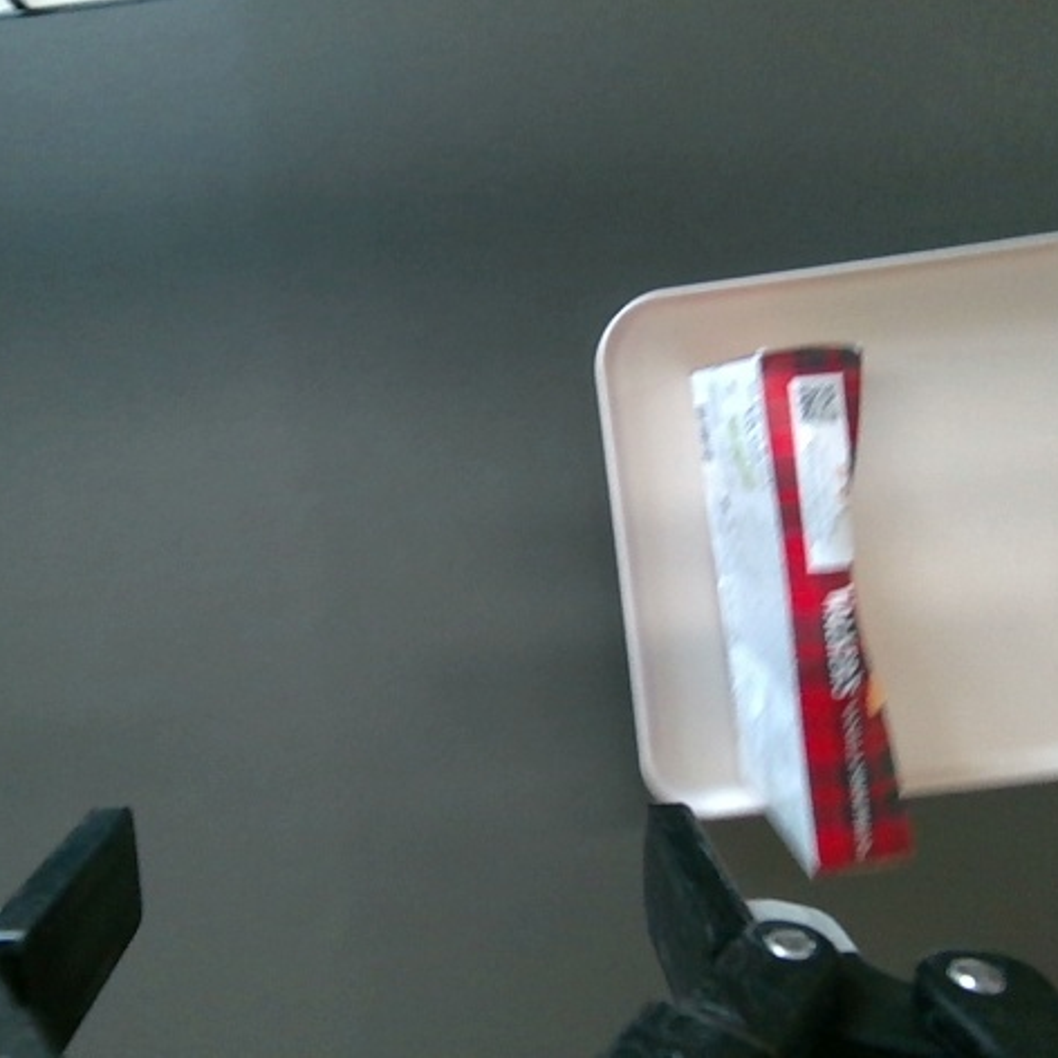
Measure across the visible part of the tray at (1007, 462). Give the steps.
True size: about 27.0 cm
Edges: (872, 260), (932, 792)
Apparent size = sqrt((932 - 872)^2 + (792 - 260)^2) = 535 px
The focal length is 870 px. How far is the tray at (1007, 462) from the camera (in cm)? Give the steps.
Depth = focal length * true size / apparent size = 870 * 27.0 / 535 = 43.9 cm
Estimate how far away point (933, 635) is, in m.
0.435
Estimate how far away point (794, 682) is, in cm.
34.6
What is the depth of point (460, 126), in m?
0.419
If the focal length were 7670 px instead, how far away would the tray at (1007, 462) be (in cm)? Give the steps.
Depth = focal length * true size / apparent size = 7670 * 27.0 / 535 = 387.1 cm
